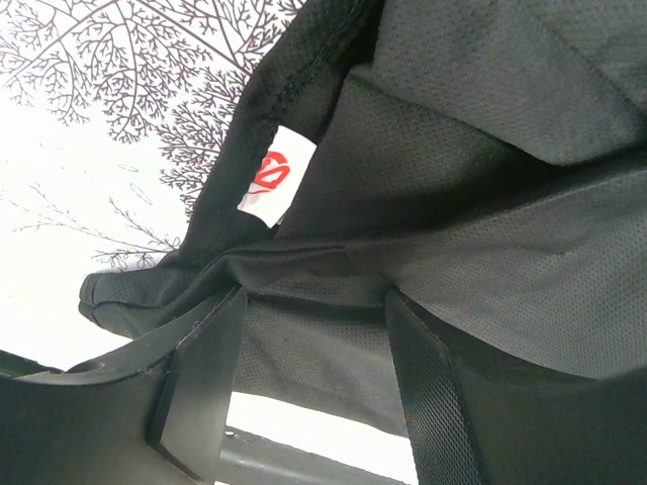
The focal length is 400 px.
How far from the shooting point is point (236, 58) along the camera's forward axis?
9.4cm

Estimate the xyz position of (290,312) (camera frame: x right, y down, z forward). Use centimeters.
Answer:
(-0.9, 2.5, 15.0)

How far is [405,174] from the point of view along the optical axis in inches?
4.13

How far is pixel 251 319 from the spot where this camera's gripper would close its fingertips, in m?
0.027

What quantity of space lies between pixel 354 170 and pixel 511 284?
0.064 meters

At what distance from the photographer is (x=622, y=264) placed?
0.373 feet

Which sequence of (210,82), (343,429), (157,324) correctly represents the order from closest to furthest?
(210,82), (157,324), (343,429)

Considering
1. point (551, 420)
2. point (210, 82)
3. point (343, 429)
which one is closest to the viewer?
point (551, 420)

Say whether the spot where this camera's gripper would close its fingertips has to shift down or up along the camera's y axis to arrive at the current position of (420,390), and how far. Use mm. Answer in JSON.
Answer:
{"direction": "down", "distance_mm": 18}

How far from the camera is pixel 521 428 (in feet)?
0.171

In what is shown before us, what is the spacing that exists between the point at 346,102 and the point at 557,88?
4.6 cm

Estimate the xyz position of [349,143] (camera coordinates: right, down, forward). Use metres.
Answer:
(0.009, -0.026, 0.102)

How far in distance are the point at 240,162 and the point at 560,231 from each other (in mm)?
90

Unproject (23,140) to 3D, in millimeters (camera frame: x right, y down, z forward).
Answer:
(-85, -31, 114)

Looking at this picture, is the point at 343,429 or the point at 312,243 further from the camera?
the point at 343,429

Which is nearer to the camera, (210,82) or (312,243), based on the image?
(210,82)

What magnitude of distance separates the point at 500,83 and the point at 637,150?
0.039 metres

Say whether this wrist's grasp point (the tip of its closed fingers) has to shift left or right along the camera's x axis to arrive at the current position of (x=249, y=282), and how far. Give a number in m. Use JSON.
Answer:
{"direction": "left", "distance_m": 0.022}

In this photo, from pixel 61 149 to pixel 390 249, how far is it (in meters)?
0.102

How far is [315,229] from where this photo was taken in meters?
0.124

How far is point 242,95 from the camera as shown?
0.323ft

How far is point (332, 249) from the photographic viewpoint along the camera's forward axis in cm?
12.3

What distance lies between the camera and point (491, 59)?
8.1 centimetres

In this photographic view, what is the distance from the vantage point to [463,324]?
0.473 ft

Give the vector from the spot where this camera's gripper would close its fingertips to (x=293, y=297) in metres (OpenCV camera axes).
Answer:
(-0.007, 0.001, -0.003)

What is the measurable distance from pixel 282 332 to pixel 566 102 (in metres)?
0.119

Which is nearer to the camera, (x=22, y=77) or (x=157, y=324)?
(x=22, y=77)
